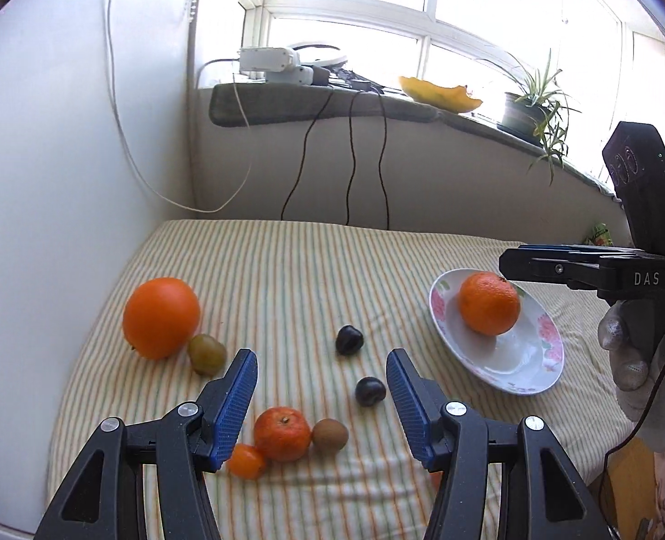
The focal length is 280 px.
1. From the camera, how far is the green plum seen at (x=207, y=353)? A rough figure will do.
About 8 inches
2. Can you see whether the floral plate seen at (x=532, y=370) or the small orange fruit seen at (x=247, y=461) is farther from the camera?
The floral plate
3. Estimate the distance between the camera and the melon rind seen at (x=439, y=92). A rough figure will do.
About 17 inches
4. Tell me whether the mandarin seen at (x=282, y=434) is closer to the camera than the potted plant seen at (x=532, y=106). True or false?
True
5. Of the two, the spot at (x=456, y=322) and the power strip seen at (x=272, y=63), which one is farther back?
The power strip seen at (x=272, y=63)
